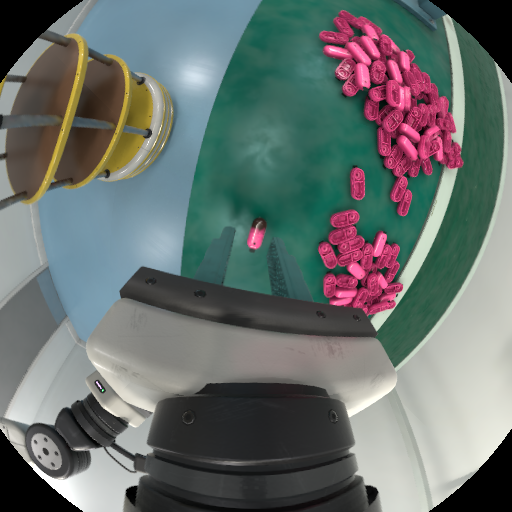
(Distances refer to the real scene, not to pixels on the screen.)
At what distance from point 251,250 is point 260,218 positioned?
0.042 m

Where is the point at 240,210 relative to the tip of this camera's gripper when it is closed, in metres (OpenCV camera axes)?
(-0.014, -0.042, 0.035)

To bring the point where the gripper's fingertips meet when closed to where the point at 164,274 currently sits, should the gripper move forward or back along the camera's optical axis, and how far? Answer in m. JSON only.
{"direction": "back", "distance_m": 0.115}

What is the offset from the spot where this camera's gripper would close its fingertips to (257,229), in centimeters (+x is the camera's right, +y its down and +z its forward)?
(0.6, -1.8, 3.4)

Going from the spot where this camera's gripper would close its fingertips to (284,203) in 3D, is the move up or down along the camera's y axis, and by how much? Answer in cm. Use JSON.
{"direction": "up", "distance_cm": 5.0}

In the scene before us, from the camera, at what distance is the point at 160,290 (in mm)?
62

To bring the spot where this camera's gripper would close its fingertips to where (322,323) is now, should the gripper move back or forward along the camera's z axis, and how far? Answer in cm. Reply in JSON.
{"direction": "back", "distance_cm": 11.7}

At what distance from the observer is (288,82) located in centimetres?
14.7

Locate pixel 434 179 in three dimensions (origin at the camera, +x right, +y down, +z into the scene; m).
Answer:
(0.298, -0.128, 0.188)

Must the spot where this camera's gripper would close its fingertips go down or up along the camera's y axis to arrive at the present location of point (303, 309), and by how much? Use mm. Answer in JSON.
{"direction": "down", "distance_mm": 35}

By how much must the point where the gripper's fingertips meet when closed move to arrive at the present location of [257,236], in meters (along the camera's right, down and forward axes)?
(0.006, -0.010, 0.038)

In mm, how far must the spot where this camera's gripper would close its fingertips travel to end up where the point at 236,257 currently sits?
69

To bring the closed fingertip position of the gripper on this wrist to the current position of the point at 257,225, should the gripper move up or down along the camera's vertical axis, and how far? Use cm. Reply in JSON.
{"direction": "up", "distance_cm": 2.3}

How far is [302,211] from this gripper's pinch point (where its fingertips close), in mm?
83

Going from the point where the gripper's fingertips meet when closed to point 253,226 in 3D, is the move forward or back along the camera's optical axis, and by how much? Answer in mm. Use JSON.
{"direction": "forward", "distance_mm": 33}

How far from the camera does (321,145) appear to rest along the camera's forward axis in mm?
184

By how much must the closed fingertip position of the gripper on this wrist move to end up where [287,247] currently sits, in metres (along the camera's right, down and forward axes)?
(0.046, 0.002, 0.058)

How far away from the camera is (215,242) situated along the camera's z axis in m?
0.136

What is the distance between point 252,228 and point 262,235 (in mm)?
15

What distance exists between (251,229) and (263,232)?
0.015 meters
